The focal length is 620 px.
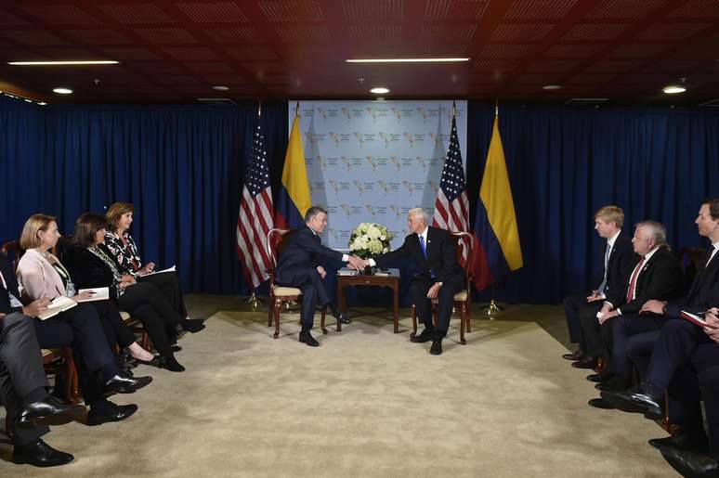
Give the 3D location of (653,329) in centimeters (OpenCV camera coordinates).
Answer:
(207, 64, 435)

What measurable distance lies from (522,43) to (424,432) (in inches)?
135

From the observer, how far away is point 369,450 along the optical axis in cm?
353

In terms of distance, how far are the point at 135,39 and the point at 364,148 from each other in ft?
12.1

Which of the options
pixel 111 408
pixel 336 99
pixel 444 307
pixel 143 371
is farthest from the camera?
pixel 336 99

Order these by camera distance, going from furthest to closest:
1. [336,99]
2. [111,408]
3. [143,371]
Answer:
[336,99], [143,371], [111,408]

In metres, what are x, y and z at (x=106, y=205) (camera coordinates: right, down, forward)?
(-3.76, -0.50, 9.19)

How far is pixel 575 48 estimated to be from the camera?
18.2 ft

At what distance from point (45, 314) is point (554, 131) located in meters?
6.96

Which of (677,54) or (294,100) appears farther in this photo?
(294,100)

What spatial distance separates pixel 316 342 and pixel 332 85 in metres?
3.18

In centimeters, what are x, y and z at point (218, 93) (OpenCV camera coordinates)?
(-183, -190, 805)

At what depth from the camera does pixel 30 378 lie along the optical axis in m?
3.42

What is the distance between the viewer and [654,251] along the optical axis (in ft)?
15.0

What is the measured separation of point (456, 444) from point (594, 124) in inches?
248

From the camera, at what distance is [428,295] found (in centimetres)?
611

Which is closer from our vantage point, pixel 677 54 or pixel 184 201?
pixel 677 54

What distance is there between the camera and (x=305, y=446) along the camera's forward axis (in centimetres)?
358

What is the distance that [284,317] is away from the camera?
7.38 metres

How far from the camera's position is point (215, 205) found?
356 inches

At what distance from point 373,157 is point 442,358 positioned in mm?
3573

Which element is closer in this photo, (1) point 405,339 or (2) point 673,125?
(1) point 405,339

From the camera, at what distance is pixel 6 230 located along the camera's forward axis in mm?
8406
